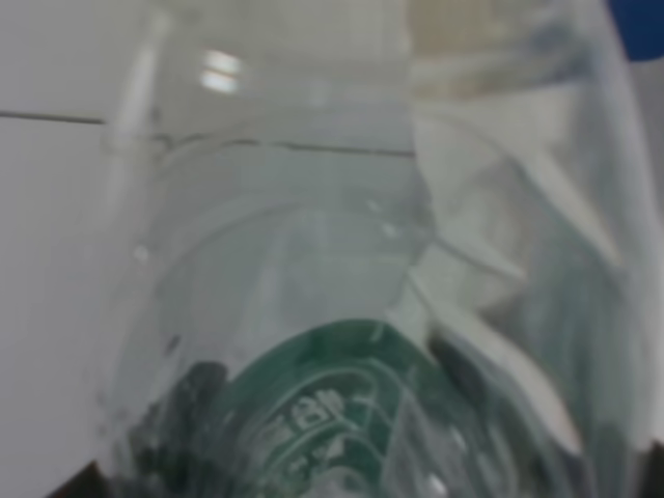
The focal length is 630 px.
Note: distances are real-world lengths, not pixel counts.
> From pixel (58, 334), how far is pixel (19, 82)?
Roughly 13.2cm
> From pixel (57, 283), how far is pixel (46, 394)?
Roughly 5.5cm
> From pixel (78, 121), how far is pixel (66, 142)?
Roughly 1.3cm
